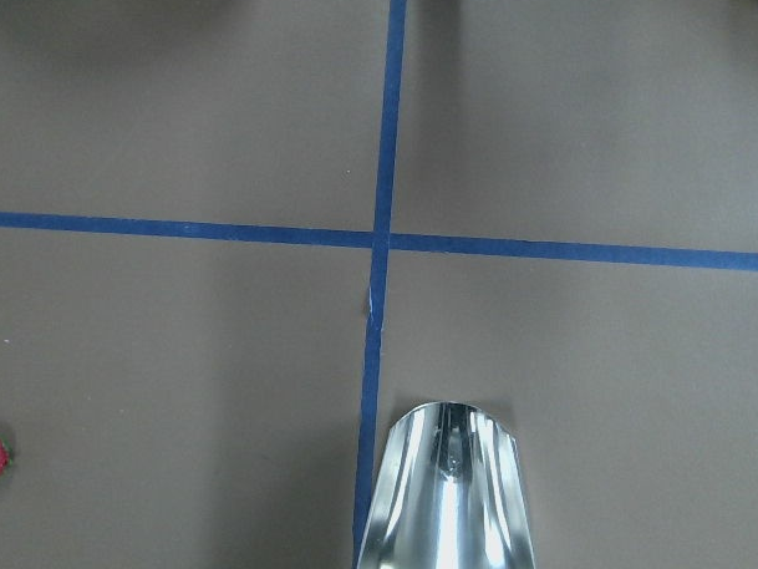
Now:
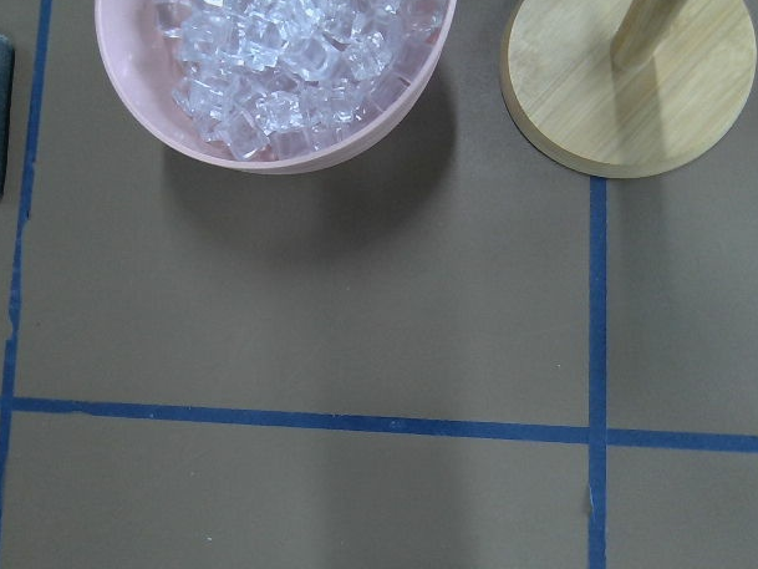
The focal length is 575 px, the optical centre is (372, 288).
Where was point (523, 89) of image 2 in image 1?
out of view
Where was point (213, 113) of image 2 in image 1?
out of view
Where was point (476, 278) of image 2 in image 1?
[274, 83]
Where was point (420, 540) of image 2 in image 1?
[207, 341]
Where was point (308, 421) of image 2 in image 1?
[104, 225]
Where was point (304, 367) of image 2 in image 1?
[102, 172]
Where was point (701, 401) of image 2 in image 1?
[479, 207]
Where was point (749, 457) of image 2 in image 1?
[520, 261]
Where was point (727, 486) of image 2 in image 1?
[497, 288]
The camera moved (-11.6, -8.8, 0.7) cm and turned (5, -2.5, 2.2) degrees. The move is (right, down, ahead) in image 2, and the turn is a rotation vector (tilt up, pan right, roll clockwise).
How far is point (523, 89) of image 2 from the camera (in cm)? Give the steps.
In image 1: out of view, so can't triangulate
Depth by eye ≈ 36.1 cm
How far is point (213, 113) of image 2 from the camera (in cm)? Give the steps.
In image 1: out of view, so can't triangulate
Depth by eye ≈ 34.4 cm
